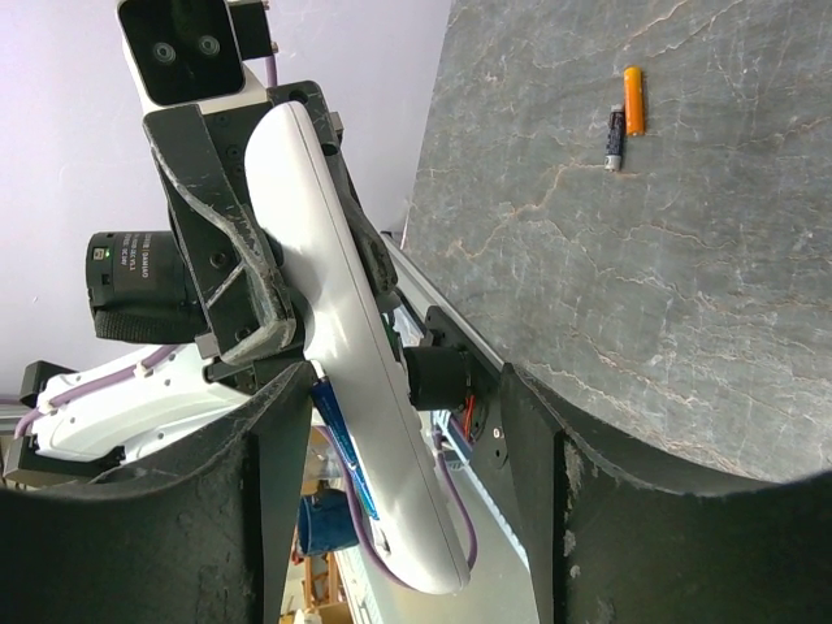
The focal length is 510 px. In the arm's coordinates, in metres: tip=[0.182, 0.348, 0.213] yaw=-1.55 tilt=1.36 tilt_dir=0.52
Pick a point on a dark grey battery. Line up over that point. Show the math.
Dark grey battery: at (616, 113)
Where the gripper would land: (808, 373)
Offset right in the picture ≈ -0.089 m
Offset up in the picture ≈ 0.174 m
Picture right, in the arm's axes = (cos(yaw), sin(yaw)) = (cos(-1.55), sin(-1.55)) = (0.021, -1.000)
Picture up, in the arm's axes = (-sin(yaw), cos(yaw)) = (1.000, 0.021)
Move = offset right × picture right + offset up × picture up = -0.089 × (0.021, -1.000) + 0.174 × (1.000, 0.021) = (0.172, 0.093) m
Target = tip + move = (0.182, 0.348) + (0.172, 0.093) = (0.354, 0.441) m
Distance to move = √(0.172² + 0.093²) = 0.196 m
Lined up to begin with (within 0.02 m)? 0.196 ≥ 0.02, so no
